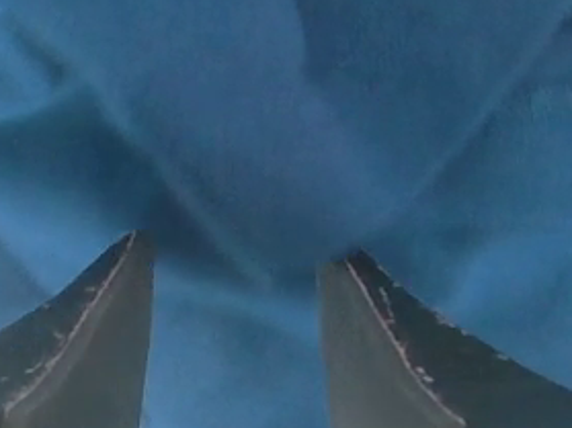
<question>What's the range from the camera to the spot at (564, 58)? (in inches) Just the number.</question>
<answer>5.7</answer>
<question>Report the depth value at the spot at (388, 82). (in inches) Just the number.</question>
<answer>5.6</answer>
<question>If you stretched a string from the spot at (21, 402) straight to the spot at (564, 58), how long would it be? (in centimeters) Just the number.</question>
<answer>11.2</answer>
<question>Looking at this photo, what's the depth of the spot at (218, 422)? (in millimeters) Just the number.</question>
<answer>179</answer>
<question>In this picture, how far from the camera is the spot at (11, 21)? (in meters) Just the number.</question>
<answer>0.141</answer>
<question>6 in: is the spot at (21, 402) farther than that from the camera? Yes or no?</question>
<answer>No.</answer>
